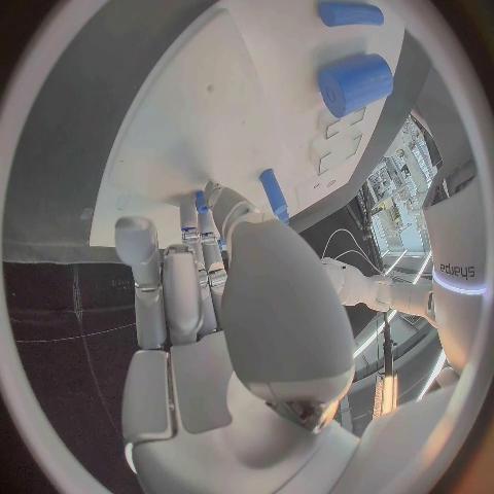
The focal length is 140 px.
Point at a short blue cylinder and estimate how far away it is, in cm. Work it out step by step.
Pixel: (272, 187)
Edge pixels: (265, 171), (281, 212)
Span in the image = sqrt((281 - 265)^2 + (212 - 171)^2) = 44 px
Actual span: about 4.1 cm
Depth = focal length * actual span / span in the image = 140 * 4.1 / 44 = 13.0 cm
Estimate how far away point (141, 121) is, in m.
0.062
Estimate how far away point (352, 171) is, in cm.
25.8
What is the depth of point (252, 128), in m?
0.103
